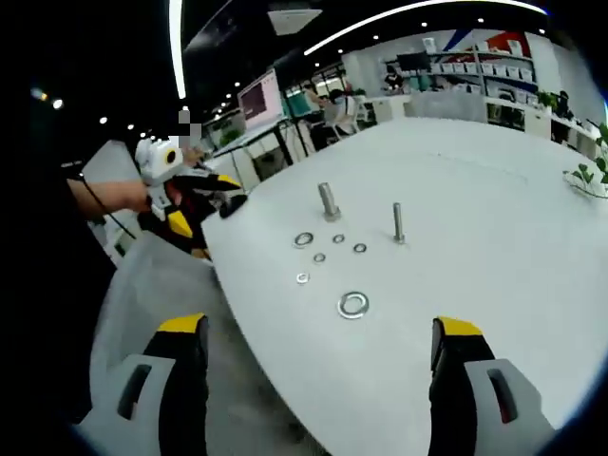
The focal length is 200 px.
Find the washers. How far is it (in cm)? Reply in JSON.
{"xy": [353, 306], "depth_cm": 21.3}
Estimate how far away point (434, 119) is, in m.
0.80
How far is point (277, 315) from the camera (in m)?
0.23
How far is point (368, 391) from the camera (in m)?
0.14
